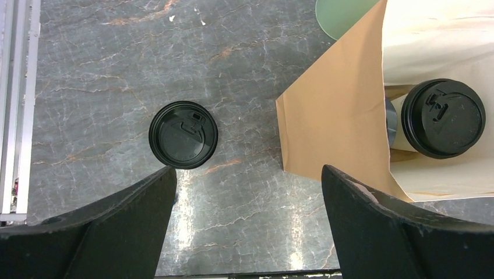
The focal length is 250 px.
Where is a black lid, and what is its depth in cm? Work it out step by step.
Location: (182, 129)
Endpoints: (148, 135), (218, 135)
Apparent span = 218 − 148 = 70 px
True span ≈ 9.3 cm
Distance from the camera = focal length × true span ÷ apparent span = 250 × 9.3 ÷ 70 = 33.2 cm
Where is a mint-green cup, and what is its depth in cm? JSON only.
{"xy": [338, 13], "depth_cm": 39.4}
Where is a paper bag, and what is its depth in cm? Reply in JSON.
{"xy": [330, 106], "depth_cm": 18.7}
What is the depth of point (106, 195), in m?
0.354
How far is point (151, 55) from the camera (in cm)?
37.4
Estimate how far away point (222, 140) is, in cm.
37.9
